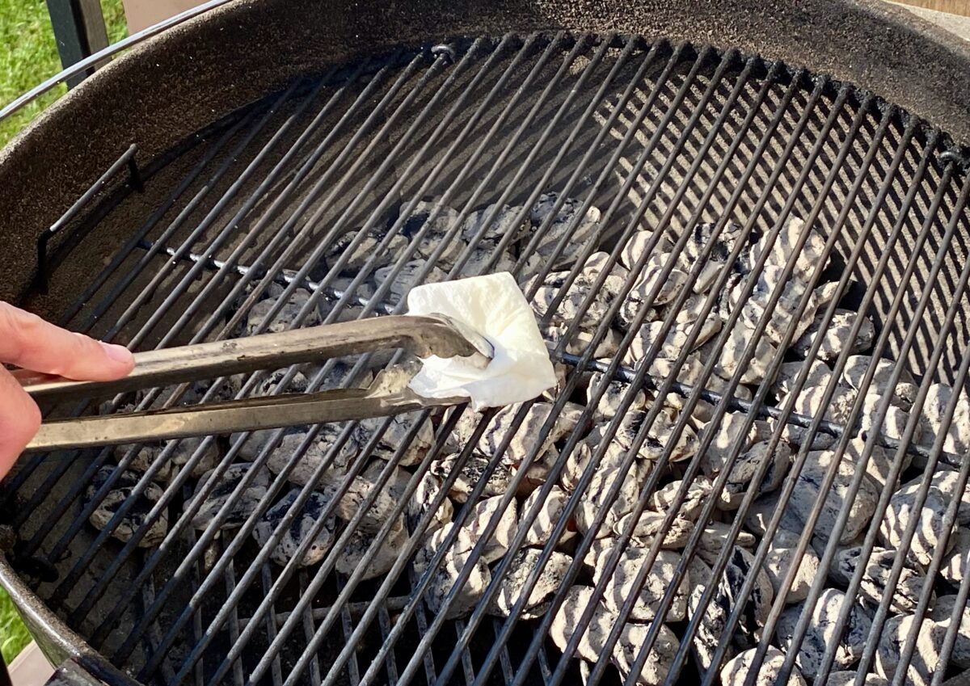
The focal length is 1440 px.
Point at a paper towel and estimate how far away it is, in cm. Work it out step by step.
Location: (500, 331)
Opposite edges: (442, 283), (525, 399)
Span in the image = sqrt((525 - 442)^2 + (399 - 283)^2) = 143 px
Real span: about 6.4 cm
Depth = focal length * real span / span in the image = 1440 * 6.4 / 143 = 64.4 cm
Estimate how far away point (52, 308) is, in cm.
73.4
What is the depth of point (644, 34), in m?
0.815
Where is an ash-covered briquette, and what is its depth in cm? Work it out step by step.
Location: (297, 529)
Opposite edges: (257, 543), (334, 517)
Span in the image = sqrt((334 - 257)^2 + (543 - 517)^2) = 81 px
Real span: about 4.0 cm
Depth = focal length * real span / span in the image = 1440 * 4.0 / 81 = 71.1 cm
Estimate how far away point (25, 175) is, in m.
0.718
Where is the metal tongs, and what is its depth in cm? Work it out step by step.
Location: (247, 361)
Opposite edges: (30, 443), (491, 346)
Span in the image = sqrt((491 - 30)^2 + (443 - 346)^2) = 471 px
Real span: about 18.8 cm
Depth = focal length * real span / span in the image = 1440 * 18.8 / 471 = 57.5 cm
